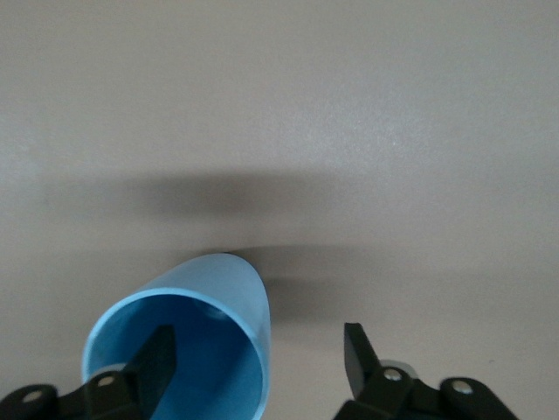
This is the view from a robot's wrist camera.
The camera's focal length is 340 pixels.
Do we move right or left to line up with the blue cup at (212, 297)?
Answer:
Left.
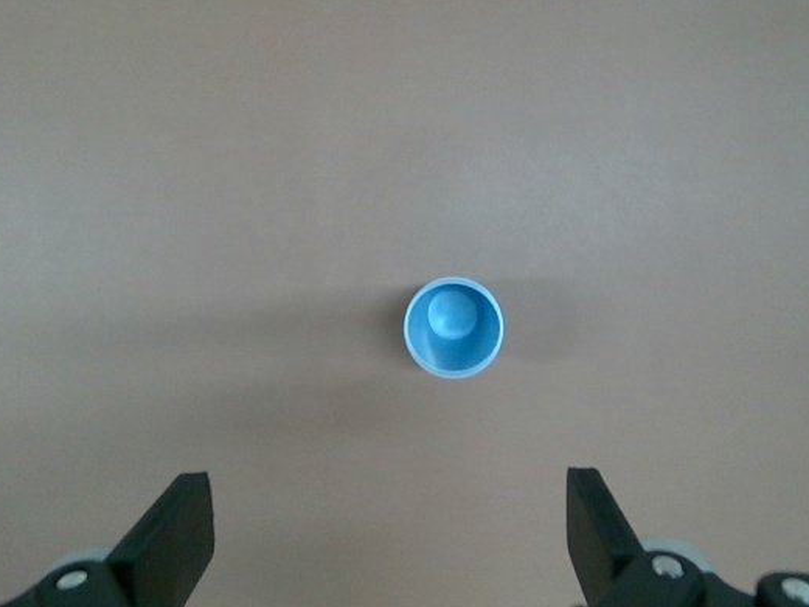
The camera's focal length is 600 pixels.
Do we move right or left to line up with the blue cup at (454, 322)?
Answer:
Right.
